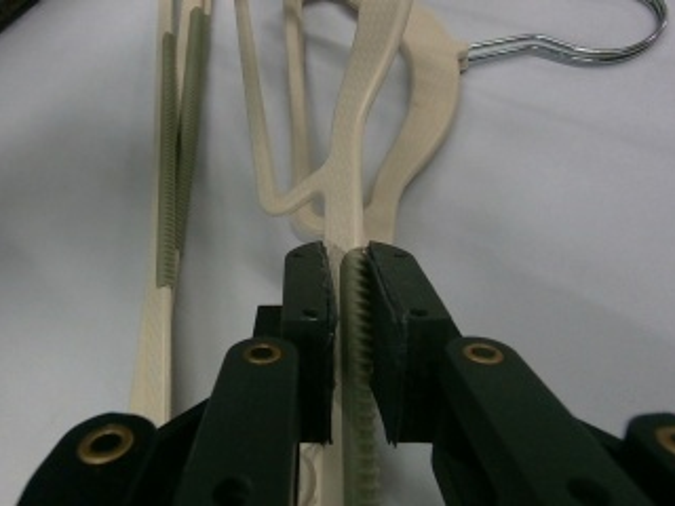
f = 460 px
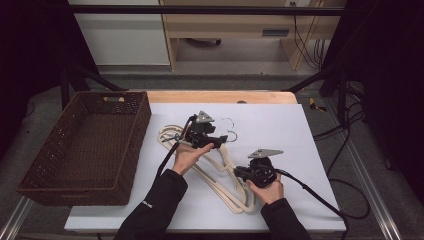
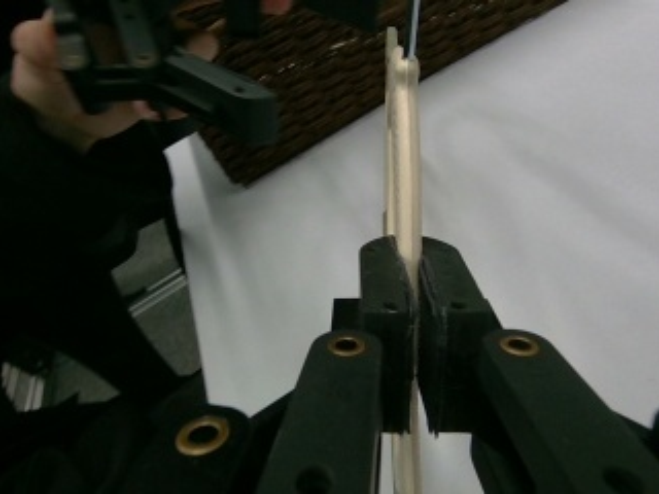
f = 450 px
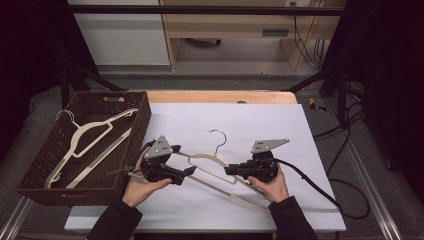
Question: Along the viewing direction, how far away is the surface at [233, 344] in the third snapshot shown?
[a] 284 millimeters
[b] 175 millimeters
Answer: a

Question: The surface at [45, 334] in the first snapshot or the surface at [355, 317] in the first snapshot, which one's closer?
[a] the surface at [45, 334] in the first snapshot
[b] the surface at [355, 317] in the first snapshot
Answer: b

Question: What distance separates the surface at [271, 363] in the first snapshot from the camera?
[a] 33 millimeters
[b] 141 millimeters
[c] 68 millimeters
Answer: c

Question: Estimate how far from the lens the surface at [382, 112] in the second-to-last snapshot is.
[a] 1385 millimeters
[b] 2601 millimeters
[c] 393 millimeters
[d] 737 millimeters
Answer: c

